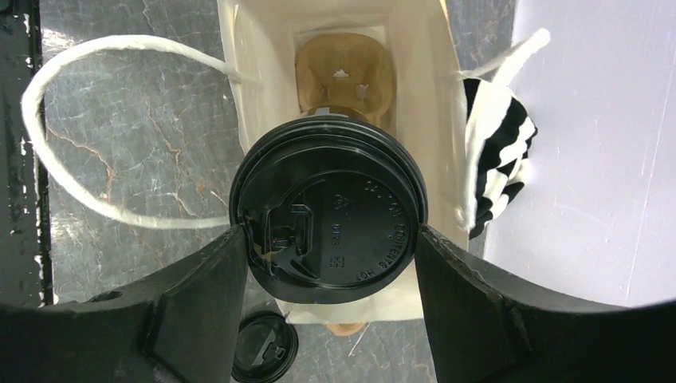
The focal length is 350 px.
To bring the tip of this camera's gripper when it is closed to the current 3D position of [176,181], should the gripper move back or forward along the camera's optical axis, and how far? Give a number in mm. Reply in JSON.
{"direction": "forward", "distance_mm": 228}

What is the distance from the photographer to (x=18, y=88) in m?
0.297

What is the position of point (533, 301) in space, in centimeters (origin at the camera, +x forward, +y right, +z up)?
(6.8, 3.9, -2.2)

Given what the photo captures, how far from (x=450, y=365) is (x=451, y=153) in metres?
0.136

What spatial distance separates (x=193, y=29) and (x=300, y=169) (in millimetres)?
315

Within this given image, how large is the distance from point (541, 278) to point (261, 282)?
670mm

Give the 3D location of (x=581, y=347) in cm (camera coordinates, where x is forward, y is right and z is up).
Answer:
(5.1, 3.7, -2.3)

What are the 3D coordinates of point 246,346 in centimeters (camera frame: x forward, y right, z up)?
(43.8, -11.4, -19.6)

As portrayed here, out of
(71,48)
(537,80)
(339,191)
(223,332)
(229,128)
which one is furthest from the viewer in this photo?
(537,80)

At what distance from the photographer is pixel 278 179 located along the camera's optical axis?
133 mm

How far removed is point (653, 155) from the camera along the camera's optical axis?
0.518 meters

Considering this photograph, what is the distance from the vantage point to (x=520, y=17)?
663 mm

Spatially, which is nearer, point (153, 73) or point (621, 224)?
point (153, 73)

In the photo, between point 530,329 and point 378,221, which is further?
point 378,221

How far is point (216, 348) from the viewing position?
0.341ft

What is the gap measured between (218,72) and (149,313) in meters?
0.367

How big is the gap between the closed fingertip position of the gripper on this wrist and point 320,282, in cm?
2.4

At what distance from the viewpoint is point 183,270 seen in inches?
3.65

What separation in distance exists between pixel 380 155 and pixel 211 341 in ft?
0.286

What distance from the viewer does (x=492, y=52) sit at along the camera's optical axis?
0.635 metres

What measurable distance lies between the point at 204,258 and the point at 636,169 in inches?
26.41

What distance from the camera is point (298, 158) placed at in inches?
5.13

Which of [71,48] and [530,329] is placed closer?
[530,329]

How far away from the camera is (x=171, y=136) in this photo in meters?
0.369

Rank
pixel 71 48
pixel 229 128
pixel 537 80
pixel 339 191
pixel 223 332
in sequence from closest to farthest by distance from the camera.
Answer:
pixel 223 332 → pixel 339 191 → pixel 71 48 → pixel 229 128 → pixel 537 80

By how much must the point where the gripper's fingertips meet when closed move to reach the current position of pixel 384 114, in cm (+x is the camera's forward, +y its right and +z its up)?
(25.2, 5.8, 10.8)

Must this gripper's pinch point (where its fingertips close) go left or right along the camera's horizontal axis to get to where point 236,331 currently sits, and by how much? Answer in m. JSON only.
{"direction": "left", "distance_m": 0.035}
